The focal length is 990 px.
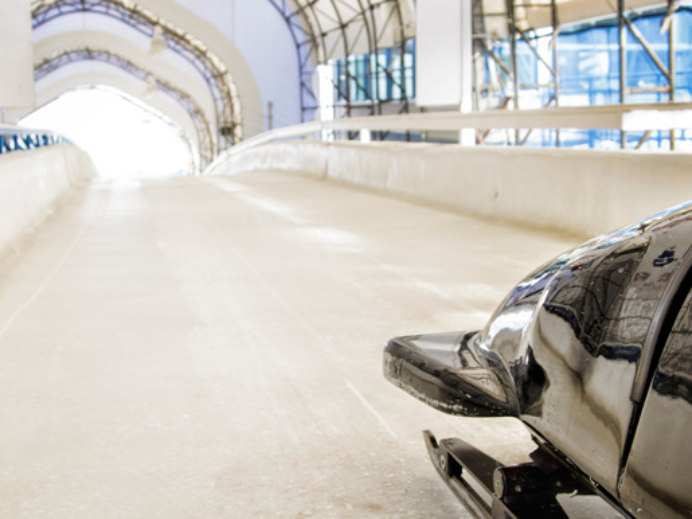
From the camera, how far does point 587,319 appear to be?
1569mm

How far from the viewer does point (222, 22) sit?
33064mm

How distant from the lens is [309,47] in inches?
1291

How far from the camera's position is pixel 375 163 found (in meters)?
12.2

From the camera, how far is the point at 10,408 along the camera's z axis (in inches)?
121

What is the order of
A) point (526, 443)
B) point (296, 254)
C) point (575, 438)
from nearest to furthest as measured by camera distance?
point (575, 438), point (526, 443), point (296, 254)

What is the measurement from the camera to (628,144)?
1769 cm

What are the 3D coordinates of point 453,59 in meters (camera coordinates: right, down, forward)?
(1.70, -3.14, 15.68)

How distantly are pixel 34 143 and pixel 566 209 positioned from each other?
12586 millimetres

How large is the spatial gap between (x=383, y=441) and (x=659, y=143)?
637 inches

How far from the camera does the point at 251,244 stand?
6.92 meters

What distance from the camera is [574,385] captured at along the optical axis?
1.57 meters

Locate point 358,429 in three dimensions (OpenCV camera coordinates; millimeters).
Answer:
(35, 475, 2772)

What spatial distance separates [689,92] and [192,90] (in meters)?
32.9

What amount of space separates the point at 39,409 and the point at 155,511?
0.95 meters

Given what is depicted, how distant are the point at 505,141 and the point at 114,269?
16300mm

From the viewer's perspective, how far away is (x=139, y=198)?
11.5m

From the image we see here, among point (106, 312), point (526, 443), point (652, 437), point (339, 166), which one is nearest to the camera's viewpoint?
point (652, 437)

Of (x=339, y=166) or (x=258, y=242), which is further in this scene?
(x=339, y=166)

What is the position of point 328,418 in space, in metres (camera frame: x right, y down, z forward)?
(-0.05, 0.46, 2.87)

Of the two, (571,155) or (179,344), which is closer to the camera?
(179,344)

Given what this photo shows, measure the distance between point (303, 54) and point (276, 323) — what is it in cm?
3037

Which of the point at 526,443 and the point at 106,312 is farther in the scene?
the point at 106,312
